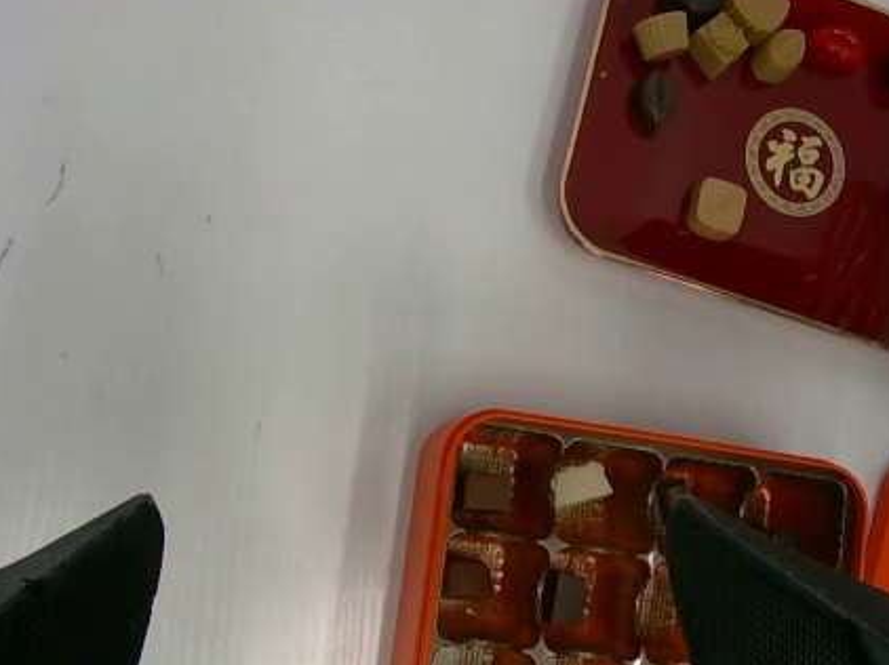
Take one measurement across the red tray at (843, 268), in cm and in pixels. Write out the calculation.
True size ≈ 15.8 cm
Edge pixels: (759, 304), (856, 1)
Size in pixels = √((856 − 759)² + (304 − 1)²) = 318 px
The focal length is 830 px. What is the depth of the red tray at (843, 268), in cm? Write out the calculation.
Distance = focal length × true size ÷ size in pixels = 830 × 15.8 ÷ 318 = 41.2 cm
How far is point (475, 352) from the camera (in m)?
0.37
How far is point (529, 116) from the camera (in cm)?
37.8
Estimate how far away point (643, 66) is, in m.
0.39
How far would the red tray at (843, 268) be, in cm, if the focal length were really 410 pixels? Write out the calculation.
Distance = focal length × true size ÷ size in pixels = 410 × 15.8 ÷ 318 = 20.4 cm
